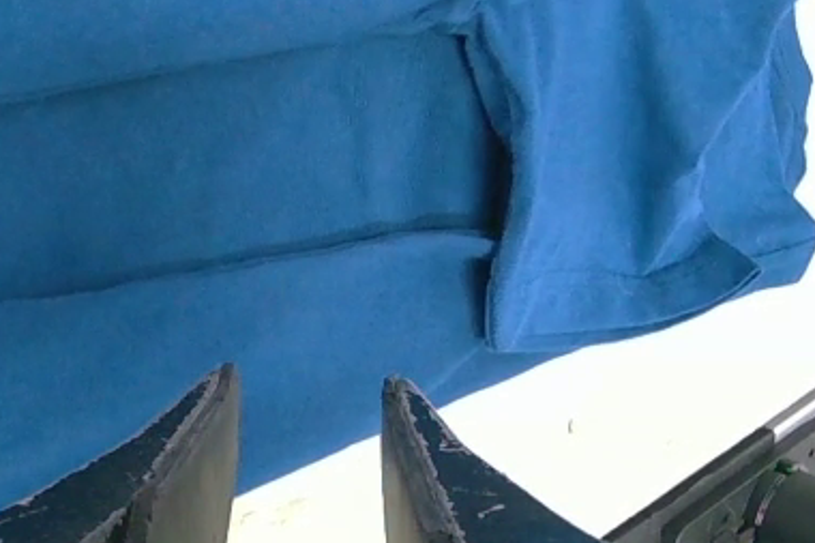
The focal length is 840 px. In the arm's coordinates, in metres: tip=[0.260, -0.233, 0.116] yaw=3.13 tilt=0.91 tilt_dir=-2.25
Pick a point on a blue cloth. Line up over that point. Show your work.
Blue cloth: pixel (84, 93)
Spot straight below the gripper: (102, 299)
Error right in the image ≈ -0.001 m
Error up in the image ≈ 0.053 m
Image right, in the arm's axes = (cos(yaw), sin(yaw)) = (cos(3.13), sin(3.13)) = (-1.000, 0.012)
Image up, in the arm's axes = (-sin(yaw), cos(yaw)) = (-0.012, -1.000)
Move = error right × image right + error up × image up = -0.001 × (-1.000, 0.012) + 0.053 × (-0.012, -1.000) = (0.000, -0.053) m
Goal = tip + move = (0.260, -0.233) + (0.000, -0.053) = (0.260, -0.286) m
Distance to move = √(0.000² + (-0.053)²) = 0.053 m
Already lined up (within 0.02 m)? 0.053 ≥ 0.02, so no
